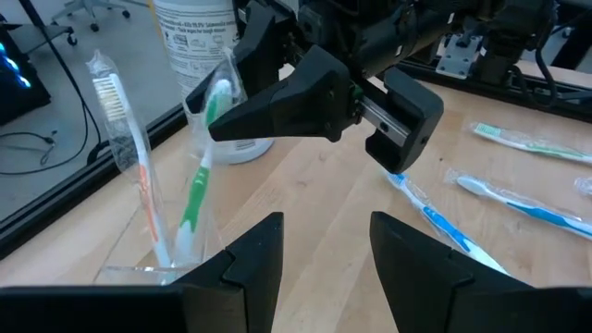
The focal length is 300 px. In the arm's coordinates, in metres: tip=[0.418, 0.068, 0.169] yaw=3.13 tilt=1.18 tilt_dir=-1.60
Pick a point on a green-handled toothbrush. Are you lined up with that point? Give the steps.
Green-handled toothbrush: at (196, 190)
Going straight down, the gripper lands: below the image
Error right in the image ≈ -0.081 m
Error up in the image ≈ 0.081 m
Image right, in the arm's axes = (cos(yaw), sin(yaw)) = (cos(3.13), sin(3.13)) = (-1.000, 0.012)
Image up, in the arm's axes = (-sin(yaw), cos(yaw)) = (-0.012, -1.000)
Move = error right × image right + error up × image up = -0.081 × (-1.000, 0.012) + 0.081 × (-0.012, -1.000) = (0.080, -0.082) m
New position = tip + move = (0.418, 0.068) + (0.080, -0.082) = (0.498, -0.014) m
Length of the move = √(0.080² + (-0.082)²) = 0.115 m
Lined up (within 0.02 m)? 0.115 ≥ 0.02, so no
